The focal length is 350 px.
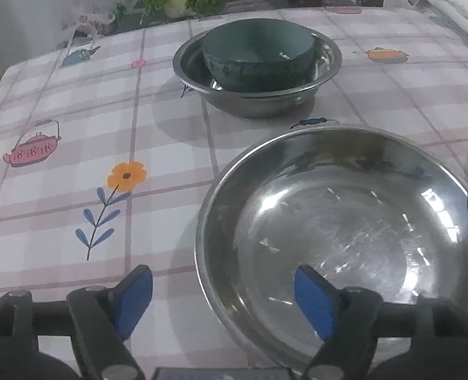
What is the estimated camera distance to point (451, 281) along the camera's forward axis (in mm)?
195

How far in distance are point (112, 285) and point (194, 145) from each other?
0.147 m

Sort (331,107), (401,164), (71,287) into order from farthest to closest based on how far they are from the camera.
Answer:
(331,107) > (401,164) > (71,287)

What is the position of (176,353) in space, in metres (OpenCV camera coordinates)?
(-0.034, 0.099, 0.191)

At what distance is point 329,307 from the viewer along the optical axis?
0.100 meters

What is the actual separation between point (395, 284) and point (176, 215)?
6.54 inches

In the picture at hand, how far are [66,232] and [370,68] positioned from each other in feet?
1.237

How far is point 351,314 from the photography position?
84 mm

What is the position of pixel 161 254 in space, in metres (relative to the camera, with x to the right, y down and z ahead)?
(-0.051, 0.046, 0.240)

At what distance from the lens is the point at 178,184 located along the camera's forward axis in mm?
283

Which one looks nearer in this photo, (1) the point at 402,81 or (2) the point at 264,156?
(2) the point at 264,156

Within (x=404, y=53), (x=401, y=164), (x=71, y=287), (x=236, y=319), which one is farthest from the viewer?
(x=404, y=53)

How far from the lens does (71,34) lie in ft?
5.359

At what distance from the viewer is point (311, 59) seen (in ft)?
1.020

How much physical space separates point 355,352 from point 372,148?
8.53 inches

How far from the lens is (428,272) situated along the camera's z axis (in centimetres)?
20.8

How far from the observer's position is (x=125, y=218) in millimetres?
263

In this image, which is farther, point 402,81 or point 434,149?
point 402,81

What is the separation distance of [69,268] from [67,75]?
1.072 feet

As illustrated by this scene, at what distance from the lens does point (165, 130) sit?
1.087 feet

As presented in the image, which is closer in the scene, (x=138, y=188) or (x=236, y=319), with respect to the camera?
(x=236, y=319)

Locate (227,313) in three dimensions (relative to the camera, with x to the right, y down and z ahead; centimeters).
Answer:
(-0.3, 6.5, 17.6)

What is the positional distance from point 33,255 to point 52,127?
0.578ft
